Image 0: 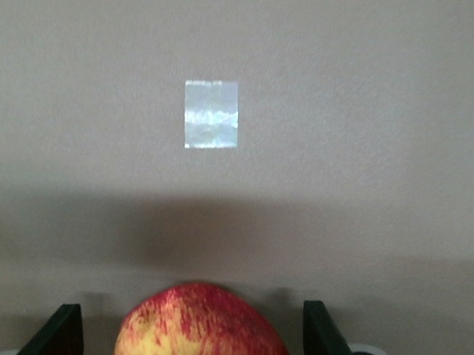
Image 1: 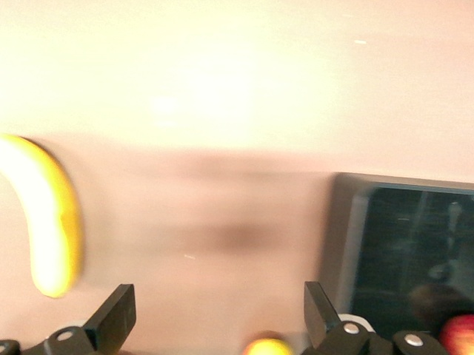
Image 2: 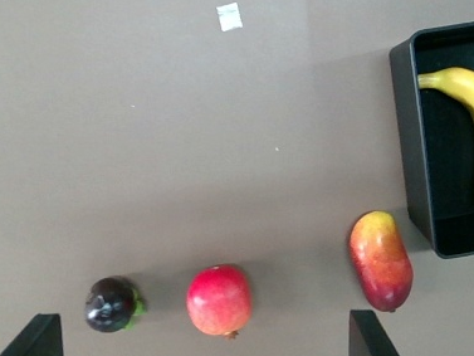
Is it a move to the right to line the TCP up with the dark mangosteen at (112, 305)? No.
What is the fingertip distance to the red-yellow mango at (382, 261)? 43.8 cm.
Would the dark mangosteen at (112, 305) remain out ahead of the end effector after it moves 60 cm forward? No.
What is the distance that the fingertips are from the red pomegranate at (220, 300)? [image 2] 40.7 cm.
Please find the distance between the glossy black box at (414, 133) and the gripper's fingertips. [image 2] 41.7 cm.
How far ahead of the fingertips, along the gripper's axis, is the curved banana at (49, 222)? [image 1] 12.5 cm.
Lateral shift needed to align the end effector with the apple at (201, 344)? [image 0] Right: 0.5 cm.
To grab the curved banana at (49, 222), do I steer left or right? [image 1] Left.
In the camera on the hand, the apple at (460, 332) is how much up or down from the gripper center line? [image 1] Down: 12.8 cm.
